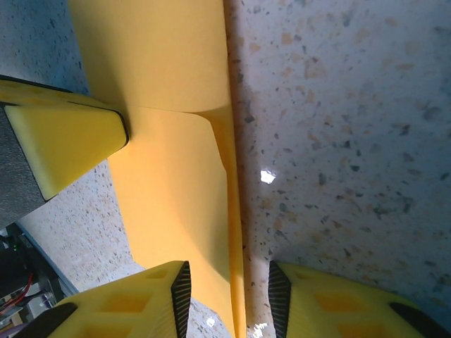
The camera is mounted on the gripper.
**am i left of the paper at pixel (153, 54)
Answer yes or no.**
No

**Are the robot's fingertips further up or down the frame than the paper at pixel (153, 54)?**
Down

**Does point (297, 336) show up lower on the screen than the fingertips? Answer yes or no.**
Yes

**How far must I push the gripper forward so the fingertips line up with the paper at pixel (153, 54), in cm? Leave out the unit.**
4

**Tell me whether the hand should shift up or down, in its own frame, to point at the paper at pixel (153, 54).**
up

